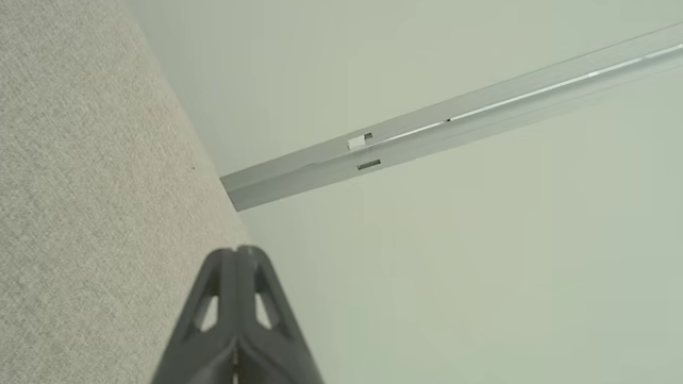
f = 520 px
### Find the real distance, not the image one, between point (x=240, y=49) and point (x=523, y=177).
0.461 m

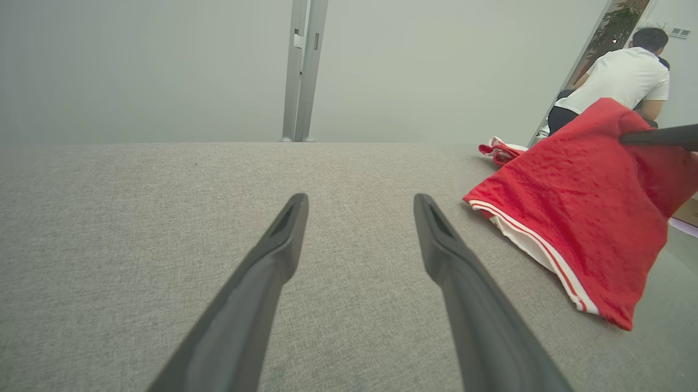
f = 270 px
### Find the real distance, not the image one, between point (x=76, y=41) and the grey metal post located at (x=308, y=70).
0.438 m

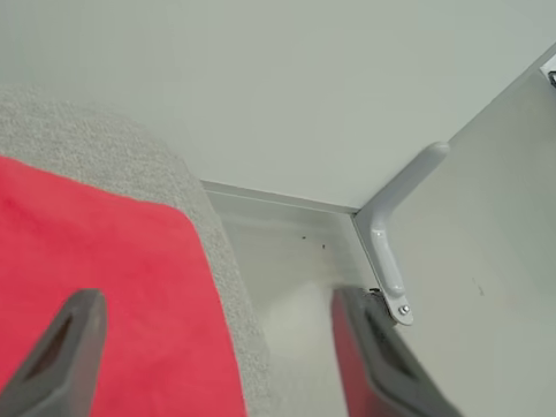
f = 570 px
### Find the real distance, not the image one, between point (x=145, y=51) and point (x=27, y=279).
0.469 m

